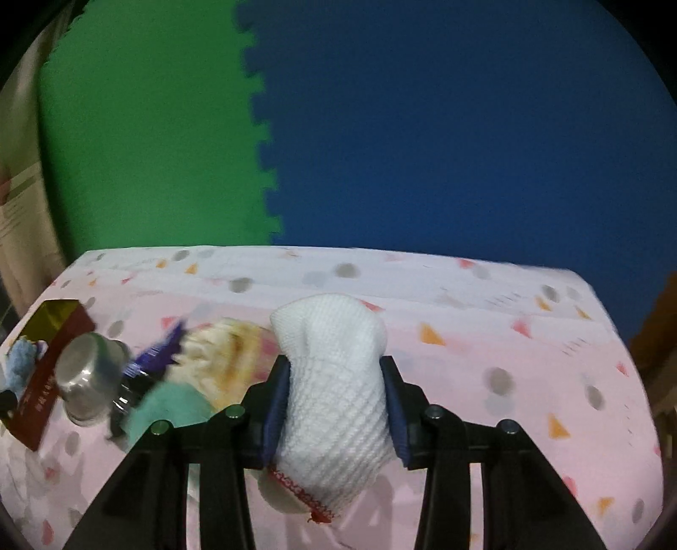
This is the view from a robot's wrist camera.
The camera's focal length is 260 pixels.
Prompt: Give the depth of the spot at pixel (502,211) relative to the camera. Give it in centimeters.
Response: Approximately 30.1 cm

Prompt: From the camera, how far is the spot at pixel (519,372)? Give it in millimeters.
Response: Approximately 201 mm

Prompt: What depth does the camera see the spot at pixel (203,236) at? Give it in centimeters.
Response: Approximately 41.2 cm

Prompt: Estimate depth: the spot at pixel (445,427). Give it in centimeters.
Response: Approximately 6.4 cm

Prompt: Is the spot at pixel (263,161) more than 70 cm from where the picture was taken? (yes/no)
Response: No

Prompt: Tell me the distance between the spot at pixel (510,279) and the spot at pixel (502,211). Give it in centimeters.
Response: Approximately 9.8 cm

